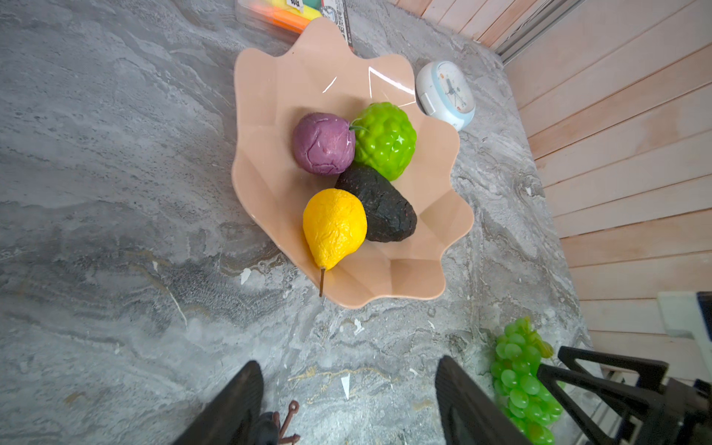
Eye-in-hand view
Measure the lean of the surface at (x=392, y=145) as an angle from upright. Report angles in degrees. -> 49°
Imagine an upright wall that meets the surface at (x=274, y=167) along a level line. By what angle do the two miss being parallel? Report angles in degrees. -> 55°
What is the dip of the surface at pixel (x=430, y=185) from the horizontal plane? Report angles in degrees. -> 42°
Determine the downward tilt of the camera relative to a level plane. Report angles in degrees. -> 55°
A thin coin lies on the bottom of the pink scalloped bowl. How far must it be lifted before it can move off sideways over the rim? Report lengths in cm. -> 6 cm
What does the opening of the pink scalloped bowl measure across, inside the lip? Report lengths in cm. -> 24 cm
